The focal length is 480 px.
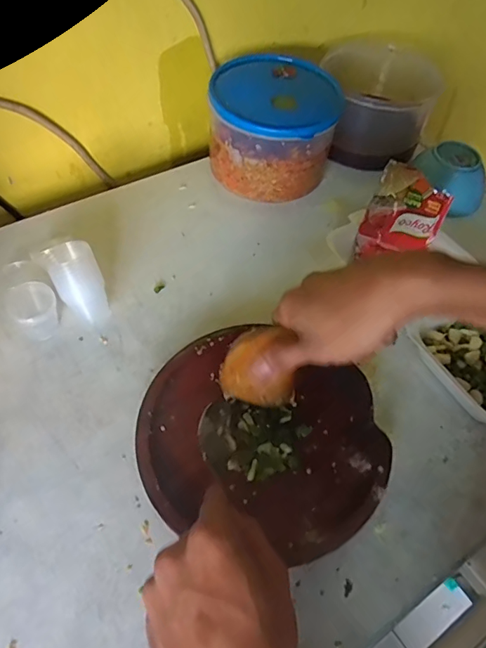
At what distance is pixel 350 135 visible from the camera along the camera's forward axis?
0.59 metres

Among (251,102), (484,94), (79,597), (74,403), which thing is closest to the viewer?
(79,597)

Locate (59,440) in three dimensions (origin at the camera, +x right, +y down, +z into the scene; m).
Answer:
(-0.149, 0.094, 0.392)

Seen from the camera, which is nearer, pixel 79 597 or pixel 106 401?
pixel 79 597

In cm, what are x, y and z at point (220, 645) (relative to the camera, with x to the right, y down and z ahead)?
(-1.1, 14.8, 22.3)

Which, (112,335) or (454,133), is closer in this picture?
(112,335)

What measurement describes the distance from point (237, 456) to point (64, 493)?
0.439 feet

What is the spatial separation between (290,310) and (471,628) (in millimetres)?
275

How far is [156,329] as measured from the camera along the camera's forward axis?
1.509 feet

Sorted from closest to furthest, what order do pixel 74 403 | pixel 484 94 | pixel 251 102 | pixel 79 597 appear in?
1. pixel 79 597
2. pixel 74 403
3. pixel 251 102
4. pixel 484 94

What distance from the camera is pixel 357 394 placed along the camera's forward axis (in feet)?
1.35

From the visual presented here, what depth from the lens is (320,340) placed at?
316 millimetres

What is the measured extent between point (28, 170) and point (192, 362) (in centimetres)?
33.5

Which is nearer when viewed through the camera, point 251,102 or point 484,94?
point 251,102

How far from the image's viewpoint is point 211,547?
0.802ft

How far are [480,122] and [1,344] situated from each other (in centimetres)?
119.2

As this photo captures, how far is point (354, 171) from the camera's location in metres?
0.62

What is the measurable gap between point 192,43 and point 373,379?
1.419ft

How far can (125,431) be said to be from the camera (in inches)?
15.76

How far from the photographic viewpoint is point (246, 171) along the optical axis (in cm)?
54.6

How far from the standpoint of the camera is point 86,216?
549 millimetres

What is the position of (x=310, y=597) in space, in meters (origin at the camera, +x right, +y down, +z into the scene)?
(0.047, 0.191, 0.339)

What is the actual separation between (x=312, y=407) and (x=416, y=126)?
15.84 inches
